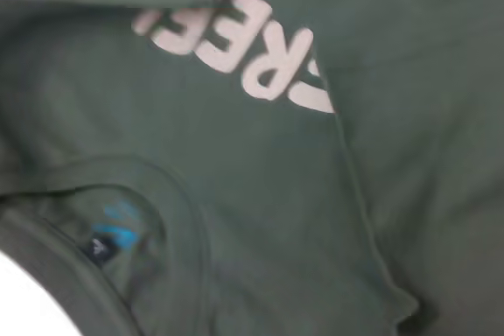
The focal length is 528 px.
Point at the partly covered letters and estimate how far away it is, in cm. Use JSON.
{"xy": [243, 51], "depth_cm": 33.1}
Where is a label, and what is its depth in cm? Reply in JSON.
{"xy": [107, 242], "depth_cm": 31.5}
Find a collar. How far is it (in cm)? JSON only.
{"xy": [186, 214], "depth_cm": 30.2}
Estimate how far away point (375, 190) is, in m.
0.26
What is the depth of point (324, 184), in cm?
27.5
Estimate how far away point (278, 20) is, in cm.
32.8
